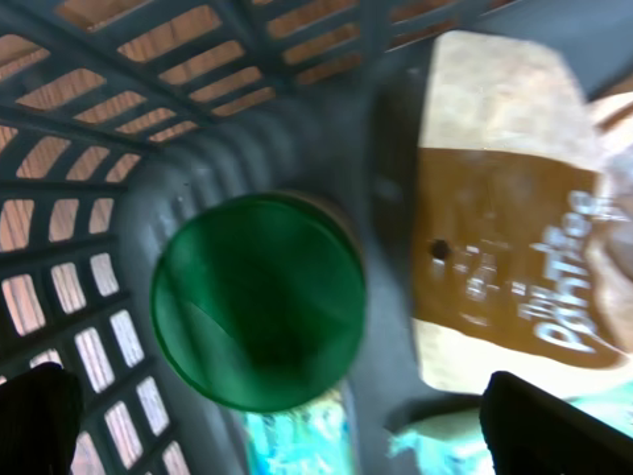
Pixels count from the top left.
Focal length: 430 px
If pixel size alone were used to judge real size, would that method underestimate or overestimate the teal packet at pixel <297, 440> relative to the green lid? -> Underestimate.
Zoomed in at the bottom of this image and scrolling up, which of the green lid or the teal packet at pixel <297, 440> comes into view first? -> The teal packet.
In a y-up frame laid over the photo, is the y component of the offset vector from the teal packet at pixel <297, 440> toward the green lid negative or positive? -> Positive.
